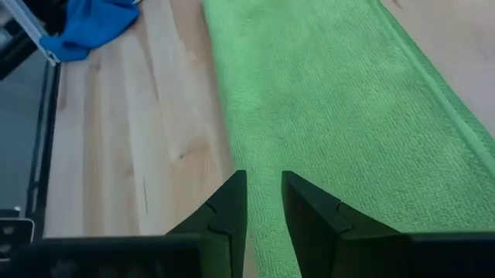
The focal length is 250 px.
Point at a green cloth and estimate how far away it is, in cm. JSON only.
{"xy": [348, 115], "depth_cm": 17.9}
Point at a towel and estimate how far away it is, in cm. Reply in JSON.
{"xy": [100, 18], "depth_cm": 39.0}
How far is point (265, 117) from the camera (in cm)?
20.9
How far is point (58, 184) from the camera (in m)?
0.307
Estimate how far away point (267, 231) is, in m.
0.174
